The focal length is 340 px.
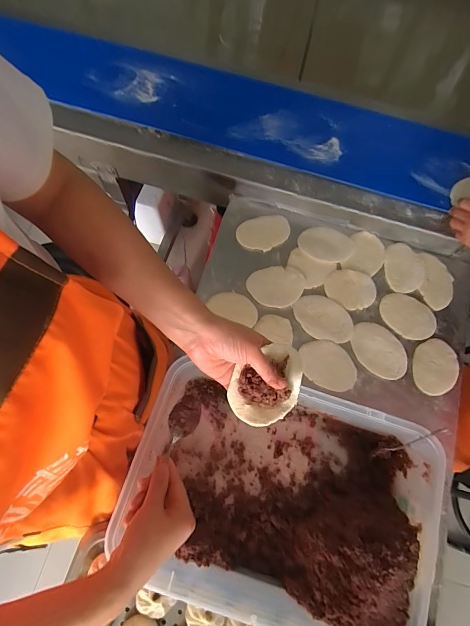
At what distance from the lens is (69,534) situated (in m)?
0.505

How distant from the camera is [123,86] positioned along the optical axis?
656 millimetres

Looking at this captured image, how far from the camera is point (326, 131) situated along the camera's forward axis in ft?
2.179

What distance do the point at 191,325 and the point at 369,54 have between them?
0.985 meters

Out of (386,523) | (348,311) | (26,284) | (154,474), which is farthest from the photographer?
(348,311)

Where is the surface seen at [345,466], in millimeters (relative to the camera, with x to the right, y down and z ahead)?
(176, 243, 543)

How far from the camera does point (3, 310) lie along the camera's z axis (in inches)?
7.73

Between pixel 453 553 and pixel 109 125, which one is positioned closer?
pixel 109 125

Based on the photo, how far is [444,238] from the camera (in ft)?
2.022

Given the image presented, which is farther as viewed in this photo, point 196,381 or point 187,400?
point 196,381

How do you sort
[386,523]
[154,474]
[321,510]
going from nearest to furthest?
1. [154,474]
2. [386,523]
3. [321,510]

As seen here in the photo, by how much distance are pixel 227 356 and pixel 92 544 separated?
33.7cm

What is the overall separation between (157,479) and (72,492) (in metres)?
0.090

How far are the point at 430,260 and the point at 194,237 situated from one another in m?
0.908

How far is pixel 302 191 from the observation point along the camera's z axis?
0.626 m

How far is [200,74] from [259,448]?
0.683m

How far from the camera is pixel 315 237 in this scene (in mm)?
646

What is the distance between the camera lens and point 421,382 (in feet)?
1.906

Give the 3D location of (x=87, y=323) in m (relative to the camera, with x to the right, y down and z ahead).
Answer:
(-0.109, 0.008, 0.252)

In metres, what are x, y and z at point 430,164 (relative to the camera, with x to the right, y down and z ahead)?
(0.371, -0.280, 0.647)

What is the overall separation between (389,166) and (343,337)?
33.4 centimetres

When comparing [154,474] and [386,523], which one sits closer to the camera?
[154,474]

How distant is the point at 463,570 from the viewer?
109.7 cm
